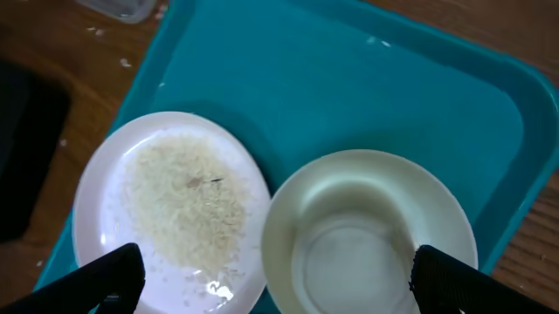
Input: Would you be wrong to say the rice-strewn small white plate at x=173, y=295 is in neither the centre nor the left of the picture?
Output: yes
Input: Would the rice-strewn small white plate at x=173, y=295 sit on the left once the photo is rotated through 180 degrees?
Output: no
